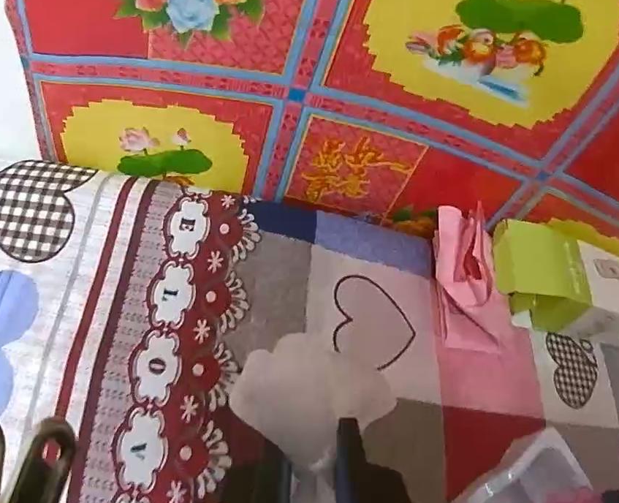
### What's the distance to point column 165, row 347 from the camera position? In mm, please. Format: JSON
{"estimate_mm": 198}

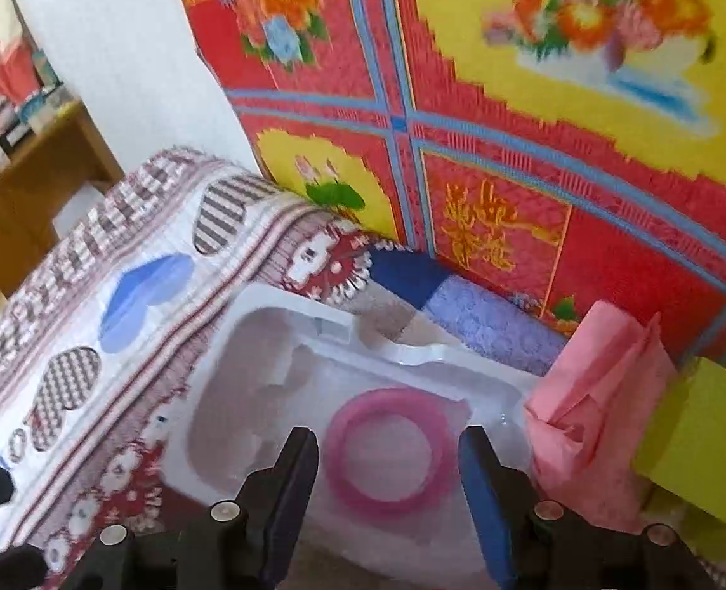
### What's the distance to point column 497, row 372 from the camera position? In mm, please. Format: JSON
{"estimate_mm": 140}

